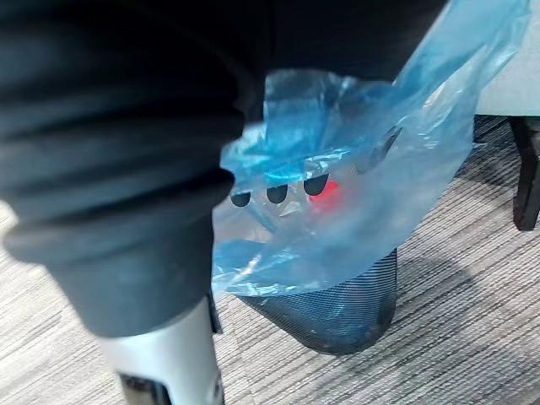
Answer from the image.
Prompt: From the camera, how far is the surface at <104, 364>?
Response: Its depth is about 49.8 centimetres.

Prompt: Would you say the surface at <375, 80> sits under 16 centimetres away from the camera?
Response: yes

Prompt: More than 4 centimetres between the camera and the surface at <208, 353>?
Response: yes

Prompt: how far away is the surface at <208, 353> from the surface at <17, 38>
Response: About 7.5 centimetres.

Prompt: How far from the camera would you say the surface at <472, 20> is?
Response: It's roughly 11.3 centimetres from the lens.

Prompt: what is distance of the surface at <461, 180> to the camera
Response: About 40.7 centimetres.

